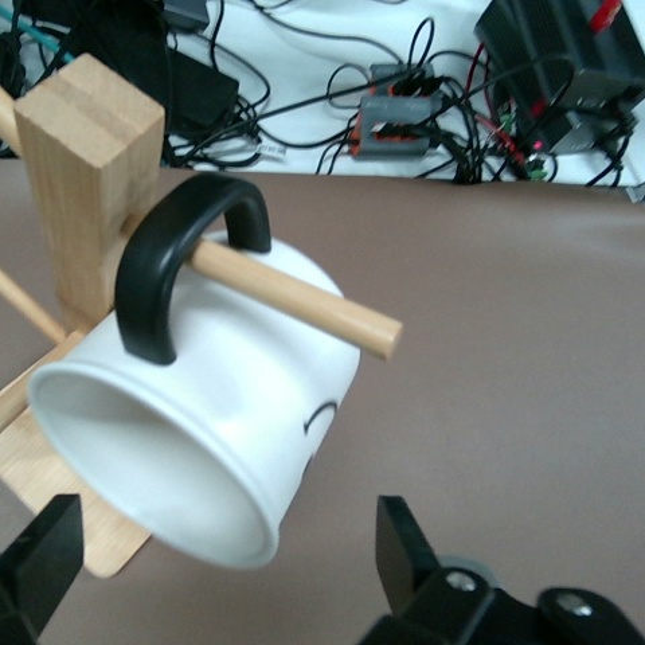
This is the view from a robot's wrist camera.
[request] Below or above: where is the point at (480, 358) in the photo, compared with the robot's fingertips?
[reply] above
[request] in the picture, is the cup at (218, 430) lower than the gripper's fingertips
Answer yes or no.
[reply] no
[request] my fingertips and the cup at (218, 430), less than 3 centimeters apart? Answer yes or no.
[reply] no
